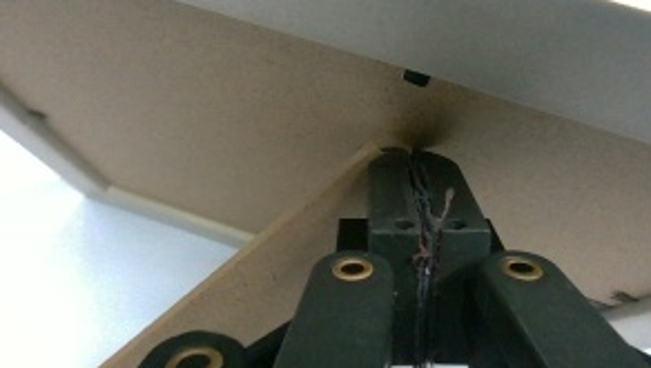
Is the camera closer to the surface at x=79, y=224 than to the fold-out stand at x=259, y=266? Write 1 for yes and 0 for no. 0
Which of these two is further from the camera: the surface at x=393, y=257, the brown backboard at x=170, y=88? I'd go with the brown backboard at x=170, y=88.
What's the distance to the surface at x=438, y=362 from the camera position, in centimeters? I'd estimate 8.6 cm.
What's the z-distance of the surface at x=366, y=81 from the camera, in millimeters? Depth: 99 mm.
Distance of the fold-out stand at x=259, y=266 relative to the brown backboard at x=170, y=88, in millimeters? The distance is about 64 mm.
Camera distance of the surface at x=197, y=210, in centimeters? The camera is 24.3 cm from the surface at x=197, y=210.
